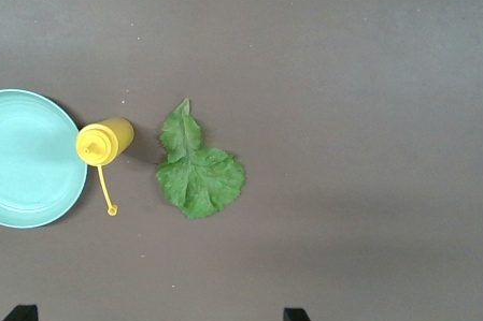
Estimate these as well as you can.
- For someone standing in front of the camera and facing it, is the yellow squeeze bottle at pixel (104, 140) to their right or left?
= right
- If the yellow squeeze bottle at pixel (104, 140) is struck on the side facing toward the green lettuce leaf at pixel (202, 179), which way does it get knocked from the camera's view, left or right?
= left
